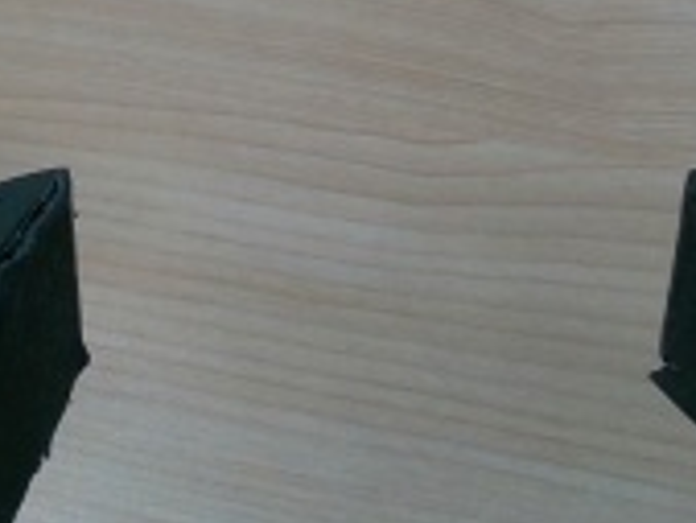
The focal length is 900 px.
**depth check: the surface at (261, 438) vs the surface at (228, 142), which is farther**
surface at (228, 142)

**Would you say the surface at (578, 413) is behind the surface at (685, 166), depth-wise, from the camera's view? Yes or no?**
no

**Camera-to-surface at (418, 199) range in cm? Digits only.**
20.1

